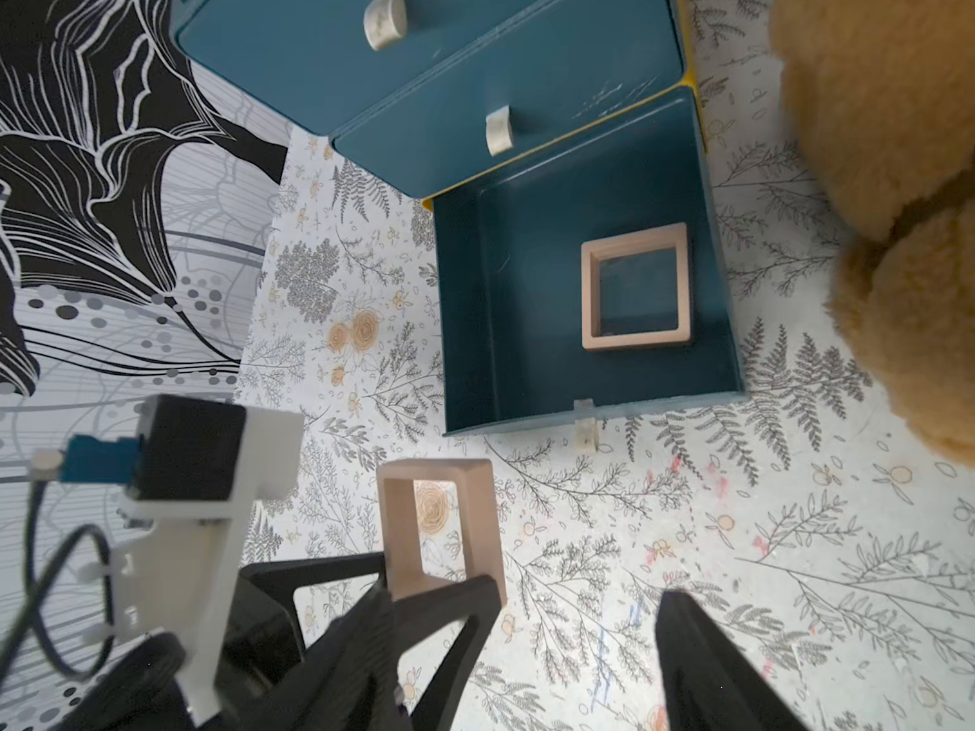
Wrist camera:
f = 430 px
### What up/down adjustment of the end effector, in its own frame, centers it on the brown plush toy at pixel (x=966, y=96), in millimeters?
Up 99 millimeters

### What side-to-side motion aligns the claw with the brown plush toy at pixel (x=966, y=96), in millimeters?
Right 146 millimeters

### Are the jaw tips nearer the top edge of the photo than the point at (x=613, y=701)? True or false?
True

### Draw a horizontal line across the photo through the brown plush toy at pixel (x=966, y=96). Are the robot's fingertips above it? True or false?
False

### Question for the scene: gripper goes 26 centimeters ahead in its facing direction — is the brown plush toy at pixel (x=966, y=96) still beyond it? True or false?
False

